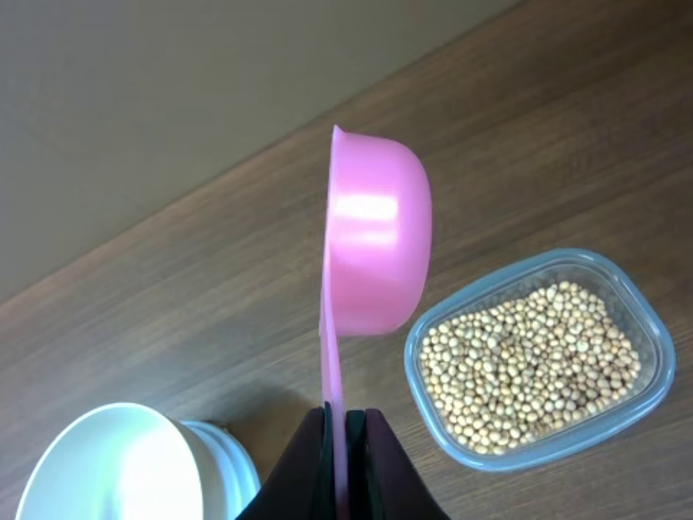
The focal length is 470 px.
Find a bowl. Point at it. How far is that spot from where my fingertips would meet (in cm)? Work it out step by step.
Where the fingertips would meet: at (345, 431), depth ≈ 9.5 cm
Bowl: at (579, 266), depth ≈ 32.2 cm
Ahead = object depth - fingertip depth = 32.2 - 9.5 = 22.7 cm
Right of the fingertips ≈ 16.1 cm
Down from the fingertips ≈ -3.0 cm
Straight-line distance = sqrt(ahead^2 + right^2 + down^2) = sqrt(22.7^2 + 16.1^2 + (-3.0)^2) = 28.0 cm
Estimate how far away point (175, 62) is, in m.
0.426
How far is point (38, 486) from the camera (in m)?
0.362
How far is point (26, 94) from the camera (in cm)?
39.9
